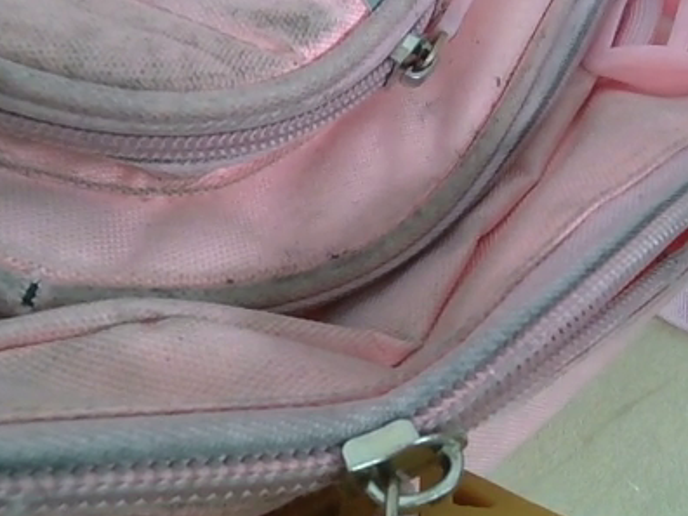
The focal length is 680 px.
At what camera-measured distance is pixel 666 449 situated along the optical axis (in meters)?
0.177

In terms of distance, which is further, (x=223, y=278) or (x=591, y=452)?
(x=591, y=452)

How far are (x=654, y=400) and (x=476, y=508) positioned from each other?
0.410 feet

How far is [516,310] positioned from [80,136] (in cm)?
7.3

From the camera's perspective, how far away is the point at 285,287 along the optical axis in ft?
0.401

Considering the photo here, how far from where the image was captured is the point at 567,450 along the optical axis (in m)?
0.170

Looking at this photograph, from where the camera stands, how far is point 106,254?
11.4 cm

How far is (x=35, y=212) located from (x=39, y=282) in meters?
0.012

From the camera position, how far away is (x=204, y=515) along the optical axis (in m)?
0.079

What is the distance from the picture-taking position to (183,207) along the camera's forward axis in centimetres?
12.1

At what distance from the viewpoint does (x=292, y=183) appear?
127mm

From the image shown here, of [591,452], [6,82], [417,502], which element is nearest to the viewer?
[417,502]

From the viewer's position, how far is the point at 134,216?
0.118 m

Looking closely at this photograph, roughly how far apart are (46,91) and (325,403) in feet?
0.213

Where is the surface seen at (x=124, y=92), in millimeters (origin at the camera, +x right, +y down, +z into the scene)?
(-34, -26, 109)

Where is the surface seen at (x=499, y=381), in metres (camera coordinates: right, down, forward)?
(0.020, 0.016, 0.086)

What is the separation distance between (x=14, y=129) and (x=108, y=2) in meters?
0.025

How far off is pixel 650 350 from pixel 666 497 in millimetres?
40

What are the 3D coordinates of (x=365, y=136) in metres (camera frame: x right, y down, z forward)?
(0.004, -0.023, 0.131)

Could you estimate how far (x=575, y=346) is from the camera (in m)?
0.093

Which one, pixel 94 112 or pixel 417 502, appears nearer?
pixel 417 502

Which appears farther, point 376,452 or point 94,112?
point 94,112

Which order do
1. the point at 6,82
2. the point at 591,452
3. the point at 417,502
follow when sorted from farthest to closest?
the point at 591,452 > the point at 6,82 > the point at 417,502
